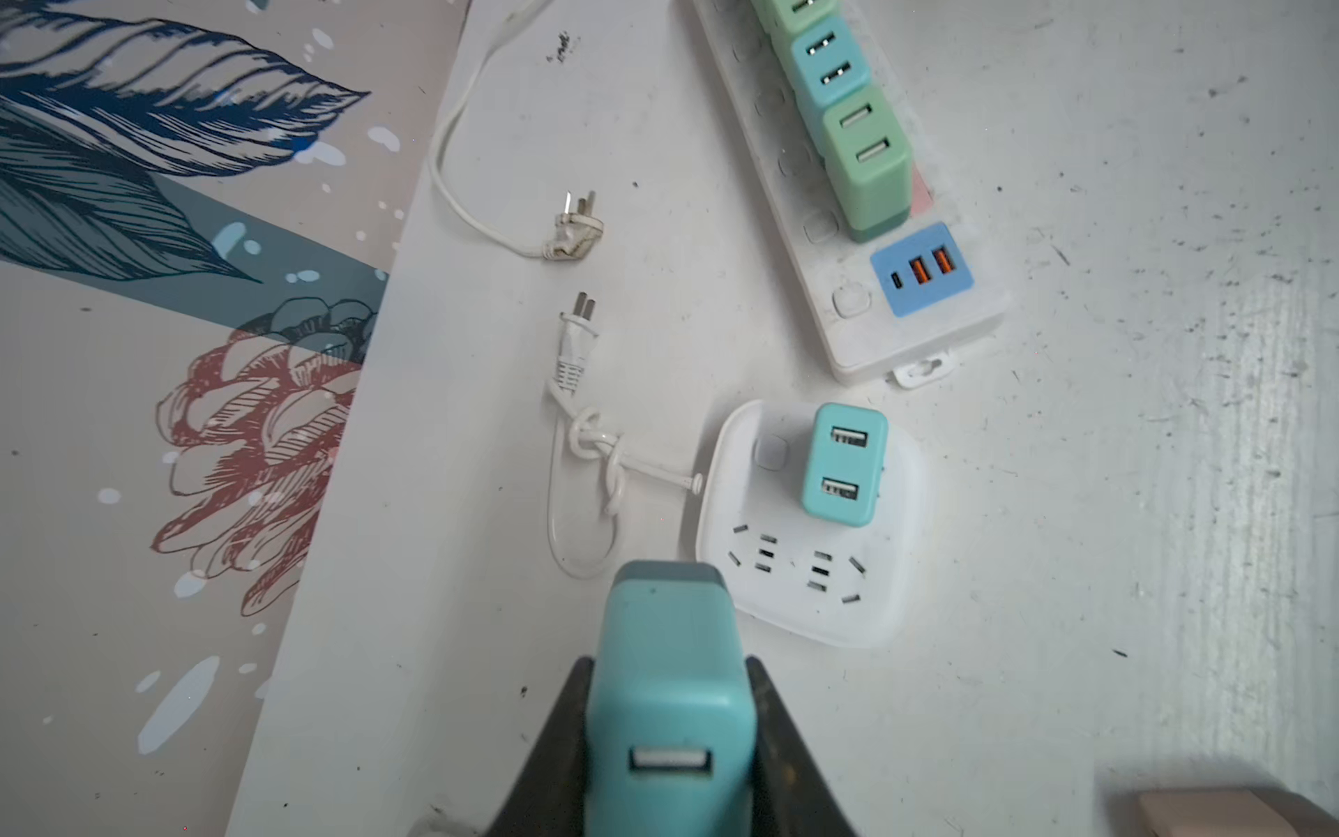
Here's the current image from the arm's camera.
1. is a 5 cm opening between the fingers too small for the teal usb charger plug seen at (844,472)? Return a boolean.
False
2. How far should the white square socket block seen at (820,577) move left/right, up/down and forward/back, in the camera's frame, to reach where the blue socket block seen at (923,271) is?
Right 5.0 cm, up 12.9 cm and forward 0.8 cm.
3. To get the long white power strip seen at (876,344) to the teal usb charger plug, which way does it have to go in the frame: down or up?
Down.
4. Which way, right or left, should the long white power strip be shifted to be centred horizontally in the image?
Left.
